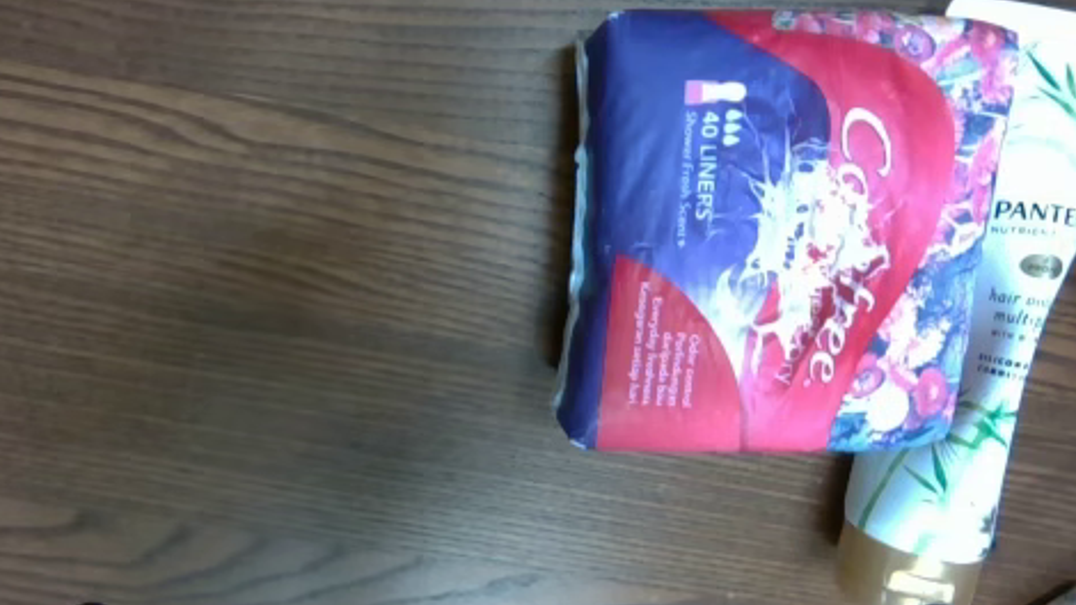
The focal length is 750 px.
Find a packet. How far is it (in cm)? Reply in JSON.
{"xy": [795, 129], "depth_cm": 20.8}
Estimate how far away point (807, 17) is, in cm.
20.9
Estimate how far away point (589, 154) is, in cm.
22.2
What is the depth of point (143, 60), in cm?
25.1
